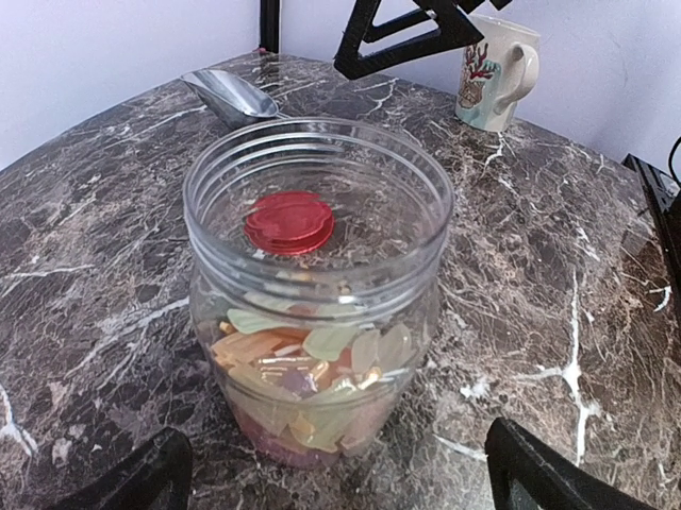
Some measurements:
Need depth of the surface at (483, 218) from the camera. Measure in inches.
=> It's about 11.2 inches away.
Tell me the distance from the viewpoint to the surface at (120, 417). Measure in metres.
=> 0.152 metres or so.
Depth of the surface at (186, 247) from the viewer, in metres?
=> It's about 0.241 metres away.
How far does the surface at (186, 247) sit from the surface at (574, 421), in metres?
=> ~0.270 metres
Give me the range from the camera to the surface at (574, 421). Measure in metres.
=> It's roughly 0.161 metres from the lens.
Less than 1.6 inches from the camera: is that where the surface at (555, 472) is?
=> Nope.
